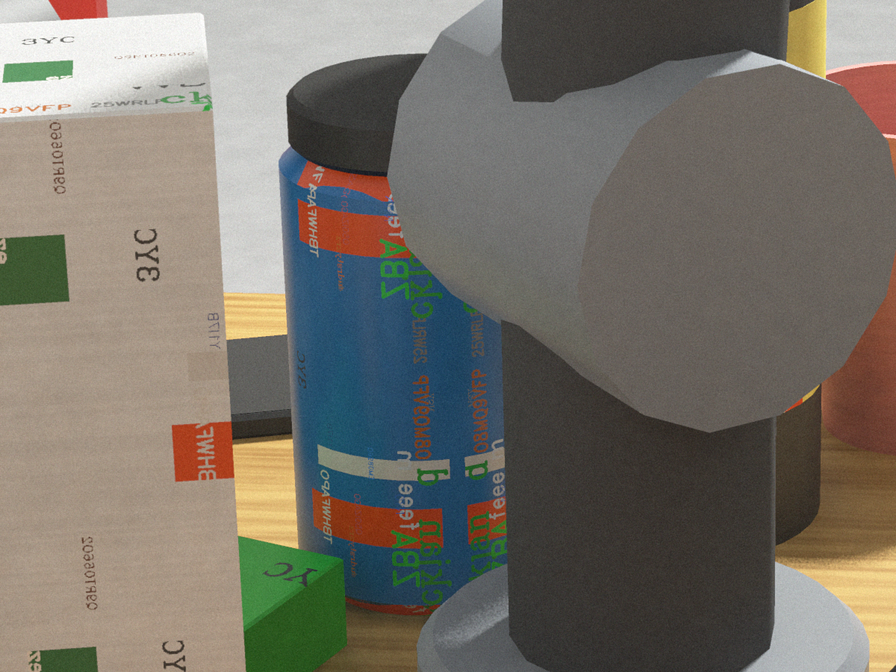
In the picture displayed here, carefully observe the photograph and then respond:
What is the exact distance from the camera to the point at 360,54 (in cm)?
464.6

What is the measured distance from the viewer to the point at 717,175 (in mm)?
700

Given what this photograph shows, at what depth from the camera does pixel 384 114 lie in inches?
32.76

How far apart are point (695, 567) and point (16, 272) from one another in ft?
0.654

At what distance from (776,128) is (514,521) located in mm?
123

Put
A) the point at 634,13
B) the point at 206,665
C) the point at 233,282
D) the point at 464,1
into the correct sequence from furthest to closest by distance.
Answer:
the point at 464,1 → the point at 233,282 → the point at 634,13 → the point at 206,665

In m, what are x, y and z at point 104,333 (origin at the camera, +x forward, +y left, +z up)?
(0.629, 0.067, 0.001)

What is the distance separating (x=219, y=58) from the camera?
465.0 cm

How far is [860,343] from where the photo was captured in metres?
0.959

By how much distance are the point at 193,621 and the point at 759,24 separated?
185mm

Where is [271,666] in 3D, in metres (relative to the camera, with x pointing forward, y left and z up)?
(0.828, 0.045, -0.085)

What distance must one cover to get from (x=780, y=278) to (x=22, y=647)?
0.189 meters

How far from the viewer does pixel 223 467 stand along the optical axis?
2.106ft

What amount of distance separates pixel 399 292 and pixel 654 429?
124mm

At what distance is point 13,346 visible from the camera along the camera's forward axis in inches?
24.75

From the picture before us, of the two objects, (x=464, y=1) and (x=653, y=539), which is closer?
(x=653, y=539)

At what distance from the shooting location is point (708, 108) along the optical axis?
693 mm

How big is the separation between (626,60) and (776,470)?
22.9 centimetres

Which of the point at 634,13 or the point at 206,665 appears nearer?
the point at 206,665

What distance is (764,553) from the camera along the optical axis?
76.3cm

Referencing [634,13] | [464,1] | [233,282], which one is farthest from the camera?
[464,1]

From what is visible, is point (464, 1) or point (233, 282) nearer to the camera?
point (233, 282)

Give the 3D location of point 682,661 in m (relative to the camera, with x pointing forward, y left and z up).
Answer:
(0.755, -0.055, -0.076)
